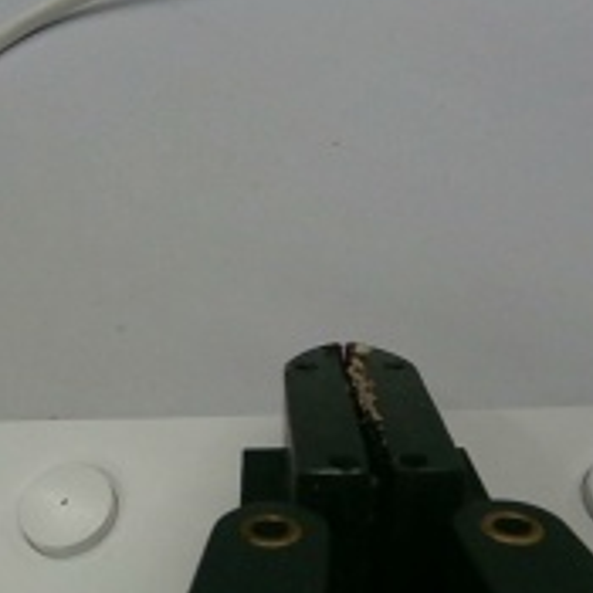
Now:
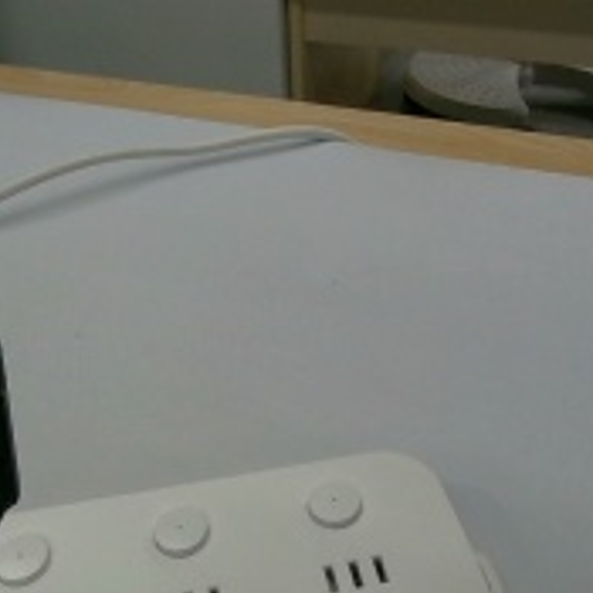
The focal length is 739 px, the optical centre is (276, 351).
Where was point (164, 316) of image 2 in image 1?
[454, 130]
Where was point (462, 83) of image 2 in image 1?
out of view
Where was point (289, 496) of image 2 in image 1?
out of view
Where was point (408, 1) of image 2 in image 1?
out of view
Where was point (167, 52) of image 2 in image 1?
out of view
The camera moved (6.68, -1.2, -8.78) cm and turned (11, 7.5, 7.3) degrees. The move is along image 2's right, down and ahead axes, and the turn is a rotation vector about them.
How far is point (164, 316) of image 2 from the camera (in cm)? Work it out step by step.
Match in image 1: (454, 130)
Lens distortion: small
With the camera's turn undone = (454, 130) rotated by (-11, -7.5, -7.3) degrees = (330, 267)
Parallax in x = 330 − 164 = 166 px
Pixels from centre = 330 − 276 = 54 px
Depth = (focal length × move right − pixels from centre × move ahead) / parallax = (739 × 6.68 − 54 × (-8.78)) / 166 = (4936.52 − (-474.12)) / 166 = 5410.64 / 166 = 32.6 cm
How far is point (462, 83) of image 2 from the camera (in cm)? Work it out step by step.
Match in image 1: out of view, so can't triangulate
Depth by eye ≈ 173.2 cm
